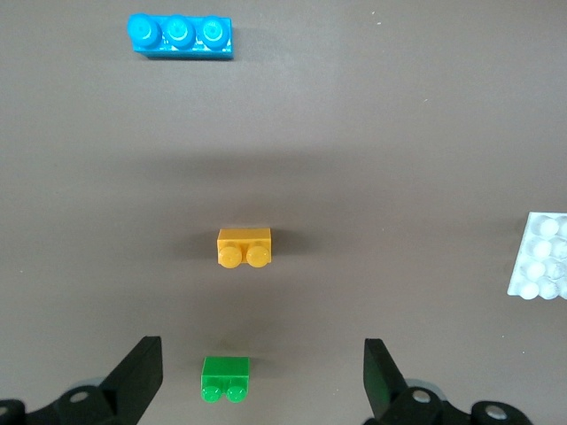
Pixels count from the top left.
Q: How long does the block measure from end to end? Reply in plain English.
A: Around 0.062 metres, longest side.
Q: How far is the block from me, looking through this camera? Reply in plain English.
A: Depth: 0.401 metres.
Q: Is the block small enough across to fit a 0.068 metres opening? Reply YES or NO.
A: YES
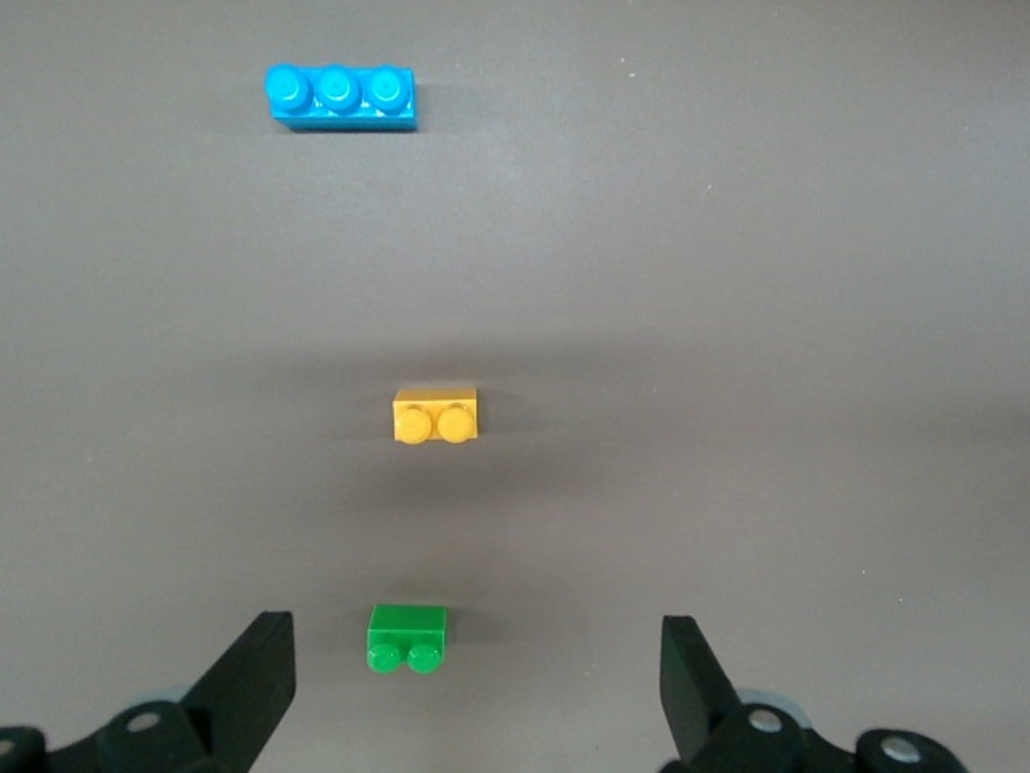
Q: How far is the yellow block from me, looking through this camera? Reply in plain English.
A: Depth: 0.468 metres.
Q: Is the green brick small enough across to fit a 0.038 metres opening? Reply YES or NO.
A: NO
